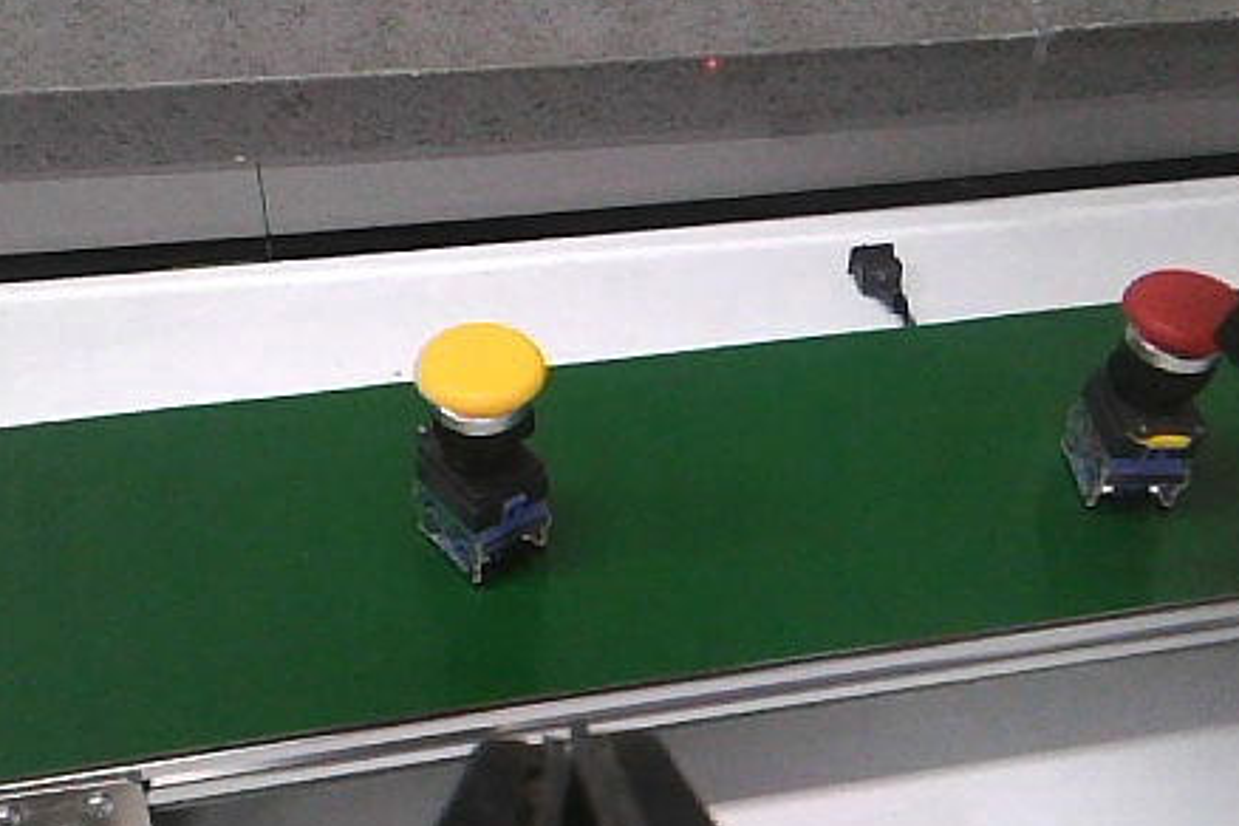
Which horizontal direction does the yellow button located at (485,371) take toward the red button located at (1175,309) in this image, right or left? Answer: right
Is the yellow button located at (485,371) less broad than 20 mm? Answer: no
